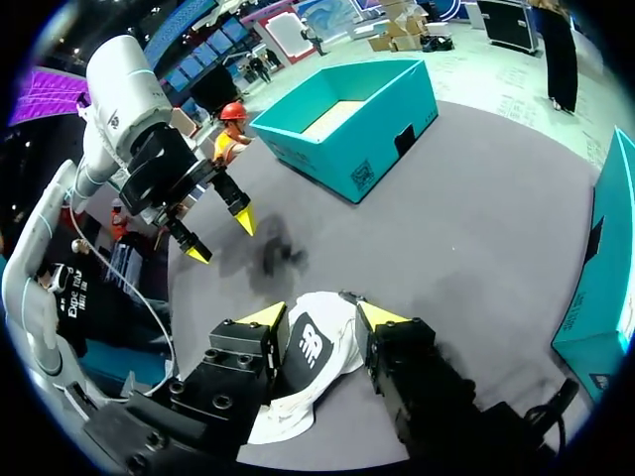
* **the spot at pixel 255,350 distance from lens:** 7.3 cm
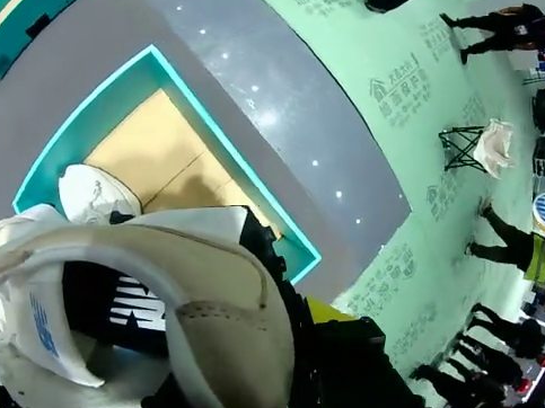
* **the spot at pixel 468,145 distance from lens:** 149.0 cm
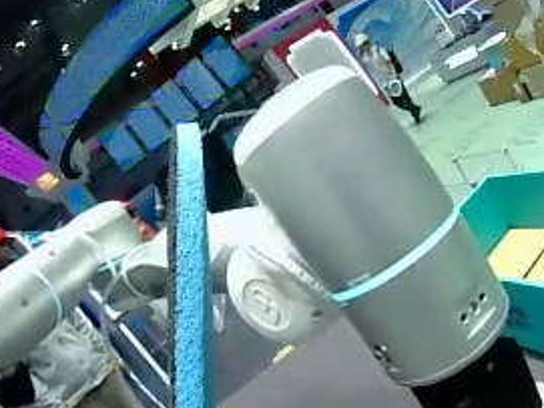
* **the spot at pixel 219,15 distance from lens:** 829.4 cm
